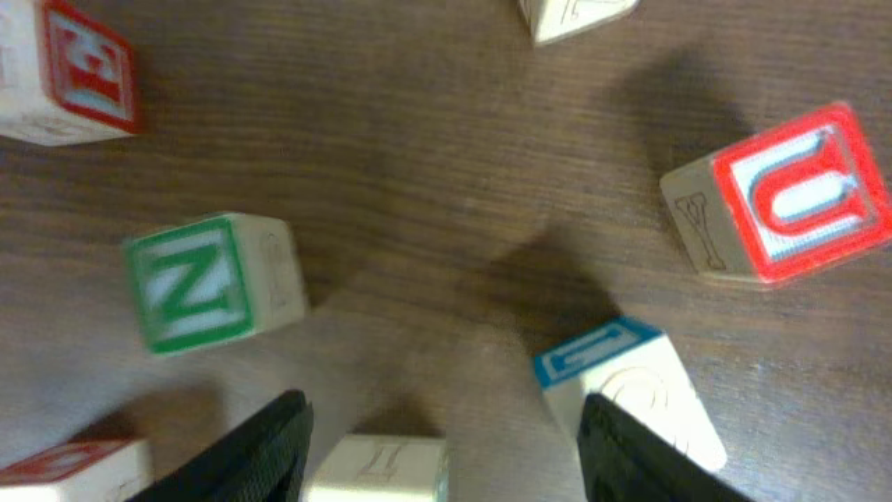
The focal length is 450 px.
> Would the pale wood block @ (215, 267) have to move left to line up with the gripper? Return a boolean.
False
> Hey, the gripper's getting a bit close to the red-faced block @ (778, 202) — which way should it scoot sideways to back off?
Left
